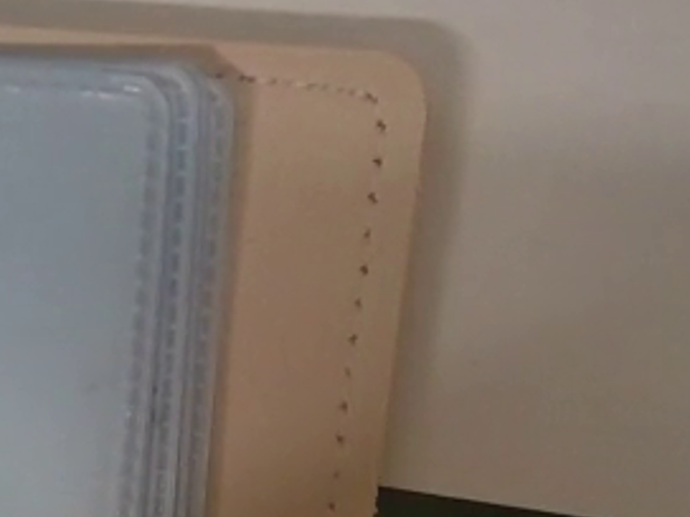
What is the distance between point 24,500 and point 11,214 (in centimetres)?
2.6

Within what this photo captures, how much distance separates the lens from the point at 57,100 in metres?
0.088

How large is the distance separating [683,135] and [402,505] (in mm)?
39

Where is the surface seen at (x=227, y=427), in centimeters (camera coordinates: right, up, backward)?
(-1.0, -1.5, -8.6)

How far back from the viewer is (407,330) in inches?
3.50

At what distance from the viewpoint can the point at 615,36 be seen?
89 mm

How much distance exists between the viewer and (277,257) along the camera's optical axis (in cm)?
8.6

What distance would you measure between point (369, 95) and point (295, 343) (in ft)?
0.073

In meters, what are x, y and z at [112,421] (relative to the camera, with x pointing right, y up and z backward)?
(-0.020, -0.014, -0.086)

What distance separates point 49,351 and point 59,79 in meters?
0.024

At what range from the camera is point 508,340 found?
0.089 m

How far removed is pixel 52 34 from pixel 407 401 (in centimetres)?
4.7

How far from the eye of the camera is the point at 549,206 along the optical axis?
0.089 metres

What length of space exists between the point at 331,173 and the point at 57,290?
1.02 inches

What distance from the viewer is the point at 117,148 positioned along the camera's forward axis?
0.087 m

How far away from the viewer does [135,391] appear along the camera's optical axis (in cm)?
8.6

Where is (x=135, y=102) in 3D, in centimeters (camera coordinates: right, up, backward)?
(-1.8, 1.3, -8.7)

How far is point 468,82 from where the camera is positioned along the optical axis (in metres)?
0.090
